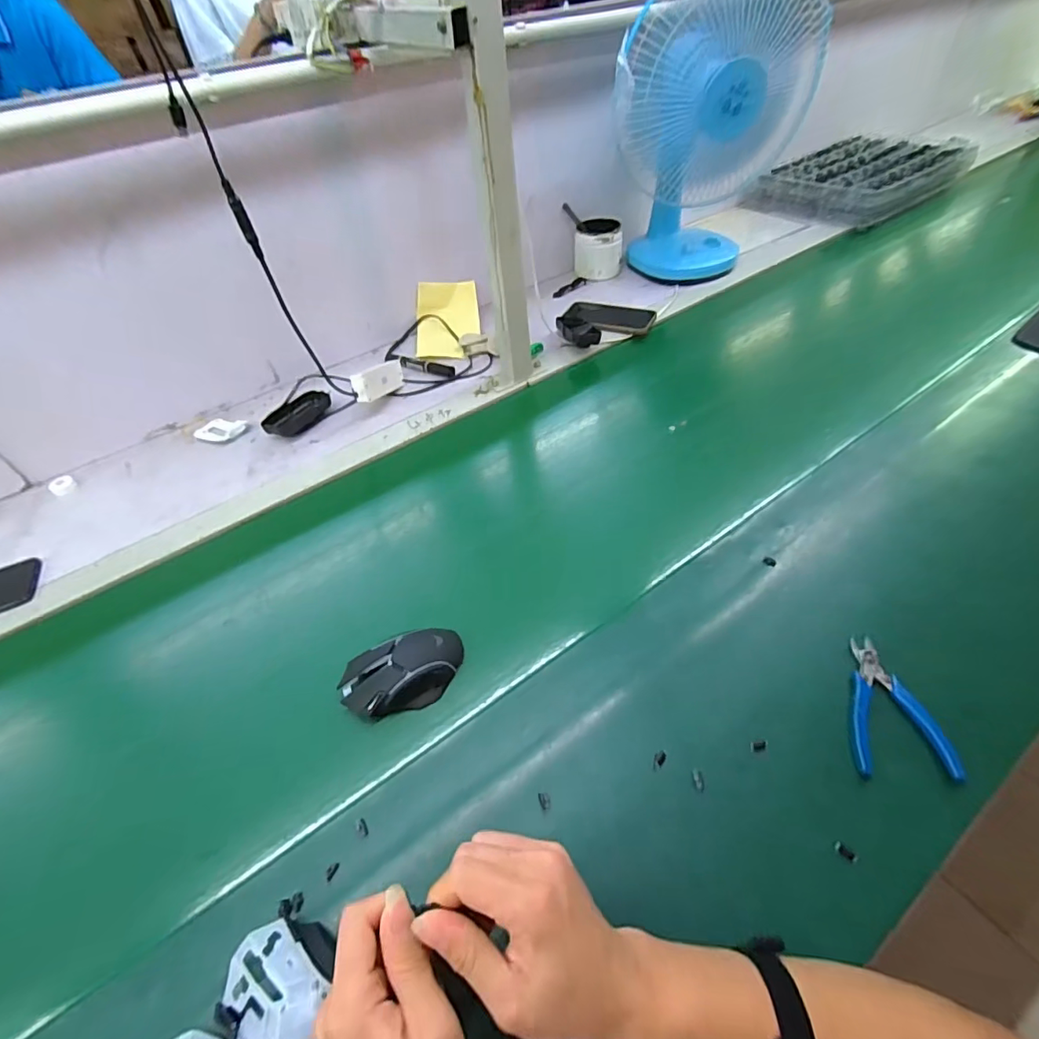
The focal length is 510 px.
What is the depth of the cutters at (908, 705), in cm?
44.5
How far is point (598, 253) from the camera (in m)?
0.994
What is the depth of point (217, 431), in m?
0.805
